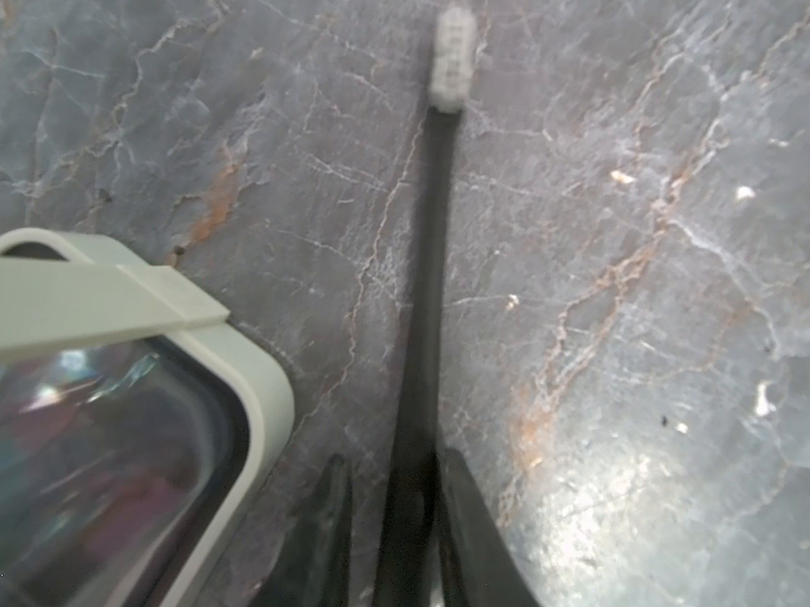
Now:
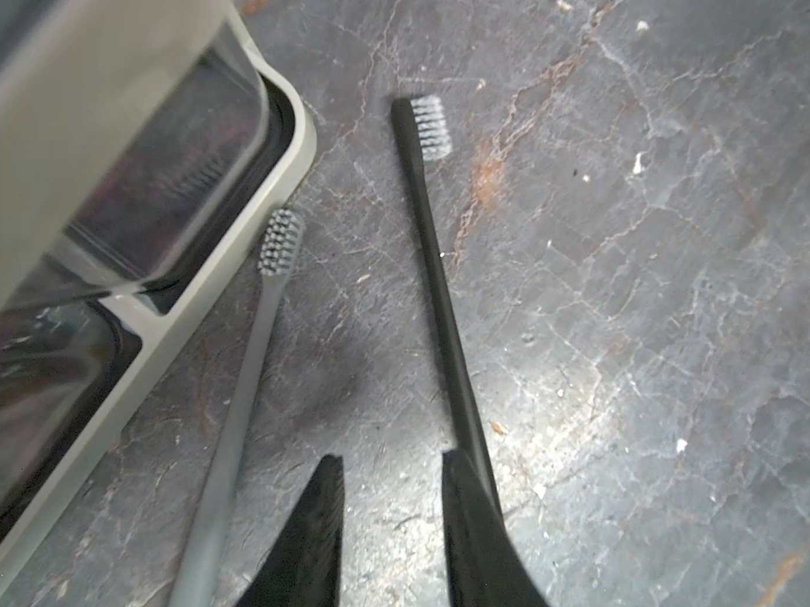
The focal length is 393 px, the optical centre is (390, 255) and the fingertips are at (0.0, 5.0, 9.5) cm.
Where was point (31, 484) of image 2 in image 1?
out of view
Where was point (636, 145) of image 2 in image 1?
[756, 372]
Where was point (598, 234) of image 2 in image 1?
[711, 514]
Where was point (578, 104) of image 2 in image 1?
[659, 317]
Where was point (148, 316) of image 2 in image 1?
out of view
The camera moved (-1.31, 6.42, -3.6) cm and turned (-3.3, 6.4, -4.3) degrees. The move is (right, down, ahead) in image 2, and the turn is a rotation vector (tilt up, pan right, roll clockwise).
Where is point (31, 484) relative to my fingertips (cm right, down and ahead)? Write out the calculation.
In image 1: out of view, so can't triangulate
Depth ≈ 11.3 cm
Right of the camera ≈ -10.4 cm
Down from the camera ≈ 6.2 cm
Offset = (right, down, depth) - fingertips = (-10.4, 6.2, 11.3) - (0.0, 5.0, 9.5) = (-10.4, 1.2, 1.8) cm
Between the fingers? no
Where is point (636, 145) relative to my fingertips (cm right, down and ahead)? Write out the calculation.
In image 1: (756, 372)
Lens distortion: small
Corrected for the turn = (756, 372) rotated by (3.3, -6.4, 4.3) degrees = (669, 361)
Shift in y = 361 - 145 = 216 px
Pixels from centre = 361 - 255 = 106 px
Depth = (focal length * move down - pixels from centre * move ahead) / shift = (393 * 6.42 - 106 * (-3.6)) / 216 = (2523.06 - (-381.6)) / 216 = 2904.66 / 216 = 13.4 cm
Right of the camera ≈ 8.4 cm
Down from the camera ≈ -3.5 cm
Offset = (right, down, depth) - fingertips = (8.4, -3.5, 13.4) - (0.0, 5.0, 9.5) = (8.4, -8.5, 3.9) cm
Between the fingers? no
